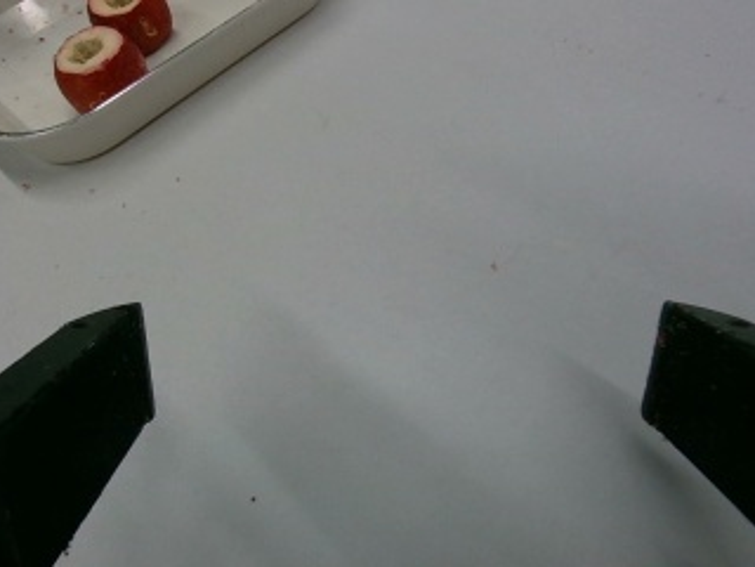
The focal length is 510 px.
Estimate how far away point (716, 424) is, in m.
0.073
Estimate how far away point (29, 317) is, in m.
0.142
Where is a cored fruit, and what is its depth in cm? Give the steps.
Location: (100, 64)
Endpoints: (59, 88), (127, 42)
Apparent size = √((127 - 59)² + (88 - 42)²) = 82 px
Physical size ≈ 2.8 cm
Depth = focal length × physical size / apparent size = 510 × 2.8 / 82 = 17.4 cm
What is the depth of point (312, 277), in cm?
13.4
